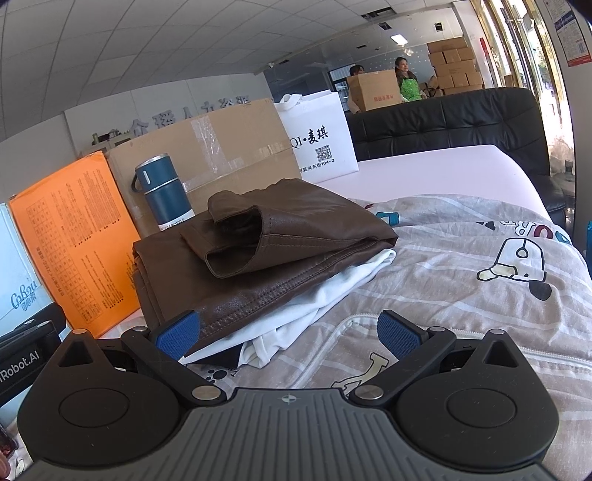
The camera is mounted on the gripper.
The vacuum bottle at pixel [163, 192] — depth? Tell me briefly.
Answer: 390 millimetres.
How far away does the white garment at pixel [315, 300] sit from the point where this was shot? Answer in a sentence.
Answer: It's roughly 242 millimetres from the lens.
Is the blanket at pixel [463, 281] set back farther from the camera than the spot at pixel [418, 66]? Write 1 for yes and 0 for no.
Answer: 0
Estimate how far from the lens the brown jacket at pixel [266, 252] is. Tell me briefly.
Answer: About 191 millimetres.
Ranking the spot at pixel [232, 34] and the spot at pixel [245, 60] by distance from the camera, which comes out farther? Tell me briefly.
Answer: Looks like the spot at pixel [245, 60].
Looking at this photo, what's the depth of the spot at pixel [427, 450]? Answer in a sentence.
Answer: It's roughly 37 millimetres from the lens.
Which has more distance from the camera: the spot at pixel [329, 168] or the spot at pixel [457, 229]? Tell me briefly.
Answer: the spot at pixel [329, 168]
How far does the camera sit from the spot at pixel [148, 74]? Answer in a sentence.
Answer: The depth is 3045 millimetres.
